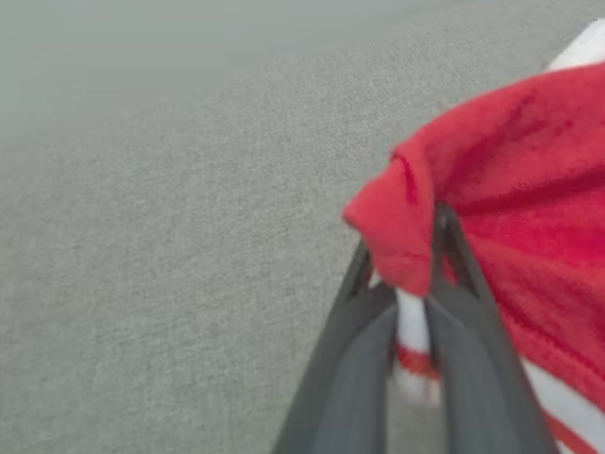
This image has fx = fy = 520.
> From the viewpoint of this shot, is the surface at (168, 302) under 16 cm away? Reply YES or NO.
NO
> how far is the surface at (115, 367) from the surface at (177, 401) in real life
I need it in cm.
3.2 cm
> distance from the surface at (7, 150) to the surface at (527, 17) in cm?
32.7 cm
> I want to know how far the surface at (7, 150) is from the camera. I need it in cm.
35.9 cm
